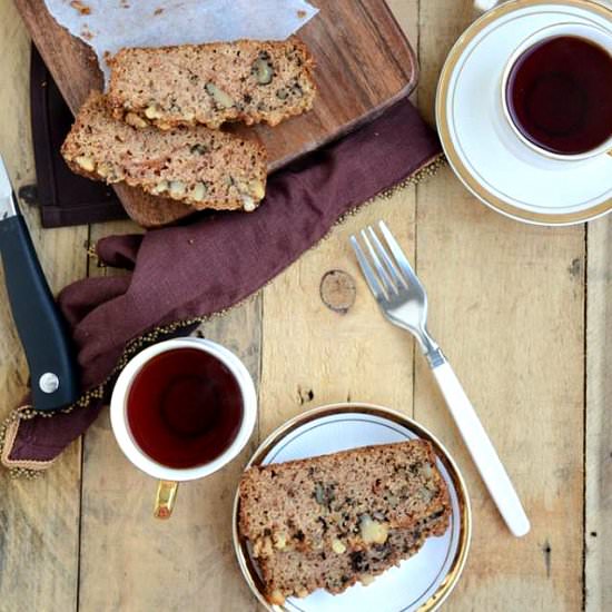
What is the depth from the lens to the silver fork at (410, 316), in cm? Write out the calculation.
Edge pixels: (366, 227), (521, 537)
Physical size across the view ≈ 19.9 cm
Size in pixels = √((521 − 366)² + (537 − 227)²) = 347 px
Focal length ≈ 1150 px
Distance = focal length × physical size / size in pixels = 1150 × 19.9 / 347 = 66.0 cm
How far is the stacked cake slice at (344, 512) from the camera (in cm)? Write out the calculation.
Edge pixels: (241, 539), (450, 497)
Physical size across the view ≈ 11.6 cm
Size in pixels = √((450 − 241)² + (539 − 497)²) = 213 px
Distance = focal length × physical size / size in pixels = 1150 × 11.6 / 213 = 62.6 cm
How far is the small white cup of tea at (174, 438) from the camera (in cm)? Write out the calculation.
Edge pixels: (126, 458), (240, 359)
Physical size across the view ≈ 8.2 cm
Size in pixels = √((240 − 126)² + (458 − 359)²) = 151 px
Distance = focal length × physical size / size in pixels = 1150 × 8.2 / 151 = 62.5 cm
